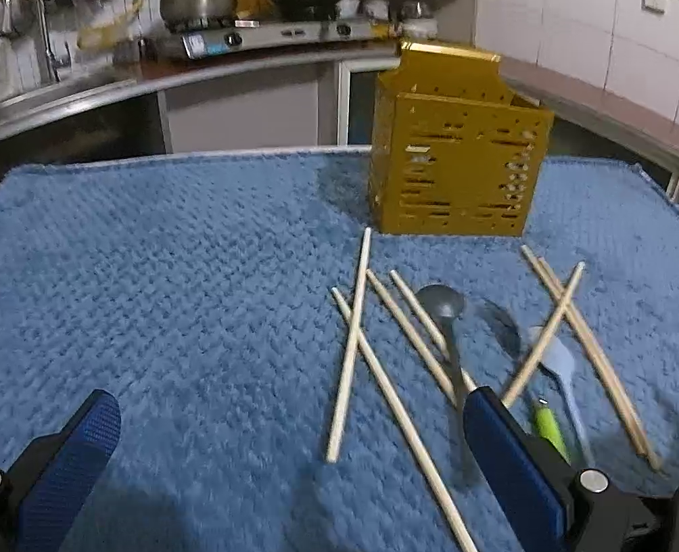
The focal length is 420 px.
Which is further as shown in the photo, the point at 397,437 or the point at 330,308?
the point at 330,308

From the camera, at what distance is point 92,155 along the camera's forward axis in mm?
912

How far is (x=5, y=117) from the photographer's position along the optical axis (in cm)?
73.2

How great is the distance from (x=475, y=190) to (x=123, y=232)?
0.323m

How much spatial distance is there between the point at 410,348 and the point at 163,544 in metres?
0.189

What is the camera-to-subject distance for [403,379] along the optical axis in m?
0.250

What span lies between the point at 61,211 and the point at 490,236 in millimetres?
445

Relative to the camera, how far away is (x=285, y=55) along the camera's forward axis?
106.4 cm

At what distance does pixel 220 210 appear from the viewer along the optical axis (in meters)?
0.388

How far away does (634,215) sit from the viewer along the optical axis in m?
0.465

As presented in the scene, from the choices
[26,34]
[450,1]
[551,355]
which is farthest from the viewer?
[450,1]

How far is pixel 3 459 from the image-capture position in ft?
0.555

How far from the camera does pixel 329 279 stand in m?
0.318

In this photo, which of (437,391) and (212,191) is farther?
(212,191)

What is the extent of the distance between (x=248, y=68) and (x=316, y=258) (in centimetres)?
86.8

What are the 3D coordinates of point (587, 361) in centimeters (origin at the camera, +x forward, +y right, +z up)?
(26.8, 18.6, -6.2)

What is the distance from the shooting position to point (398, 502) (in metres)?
0.187

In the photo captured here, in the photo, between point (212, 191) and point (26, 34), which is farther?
point (26, 34)

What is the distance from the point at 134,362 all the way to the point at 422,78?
33.9 cm

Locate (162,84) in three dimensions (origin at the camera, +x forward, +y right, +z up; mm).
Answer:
(866, -414, 464)

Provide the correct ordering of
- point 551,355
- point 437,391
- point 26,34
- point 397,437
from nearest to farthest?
point 397,437 → point 437,391 → point 551,355 → point 26,34

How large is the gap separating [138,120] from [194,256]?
2.849ft

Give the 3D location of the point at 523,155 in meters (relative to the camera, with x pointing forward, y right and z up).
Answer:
(0.336, 0.166, 0.105)
